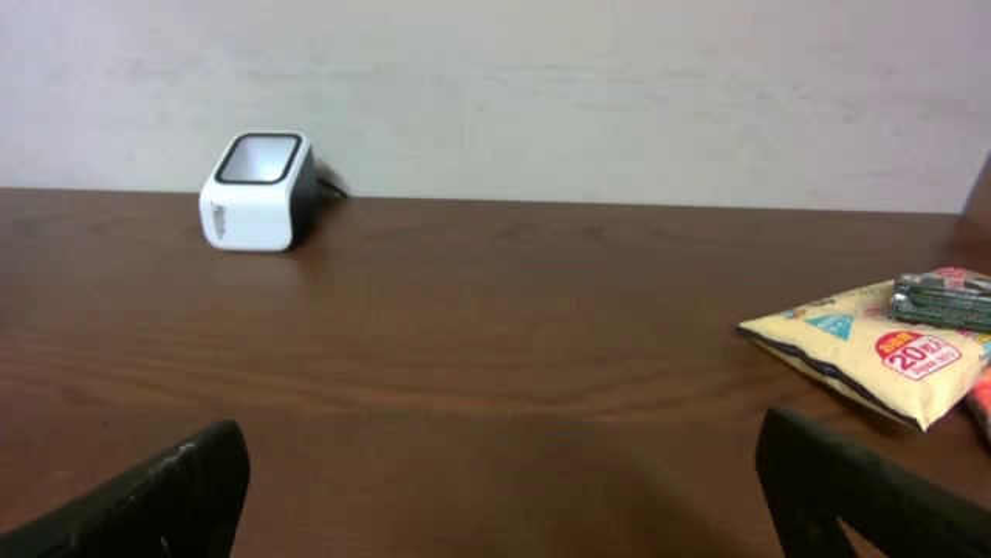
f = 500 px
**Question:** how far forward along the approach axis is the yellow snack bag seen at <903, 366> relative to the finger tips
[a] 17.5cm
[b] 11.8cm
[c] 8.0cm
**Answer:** [a]

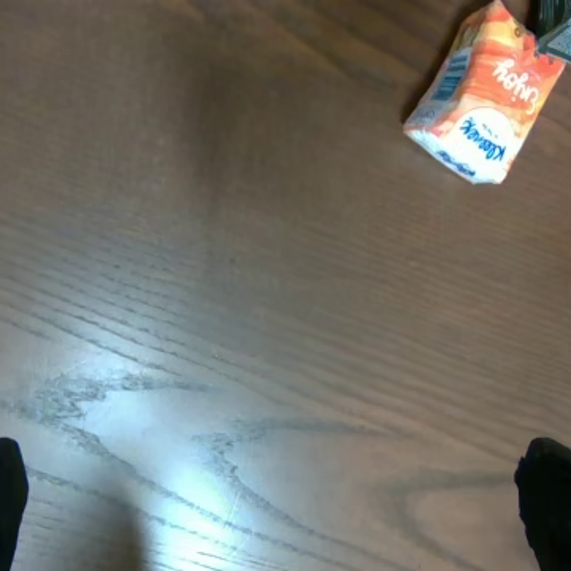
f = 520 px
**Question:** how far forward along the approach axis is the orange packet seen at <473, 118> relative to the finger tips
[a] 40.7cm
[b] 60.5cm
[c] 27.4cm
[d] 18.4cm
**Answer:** [d]

